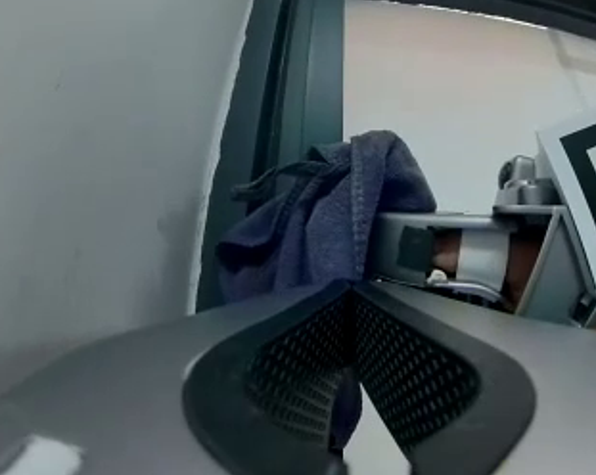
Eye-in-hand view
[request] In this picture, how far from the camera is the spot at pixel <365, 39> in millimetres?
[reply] 314
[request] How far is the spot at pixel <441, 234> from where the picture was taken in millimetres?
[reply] 121
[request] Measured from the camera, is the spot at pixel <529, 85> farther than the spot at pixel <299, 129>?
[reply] Yes.
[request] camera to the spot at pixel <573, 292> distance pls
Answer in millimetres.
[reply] 82
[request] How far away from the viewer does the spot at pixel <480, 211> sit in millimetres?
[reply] 282
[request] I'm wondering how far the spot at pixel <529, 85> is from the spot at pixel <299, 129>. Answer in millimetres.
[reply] 357
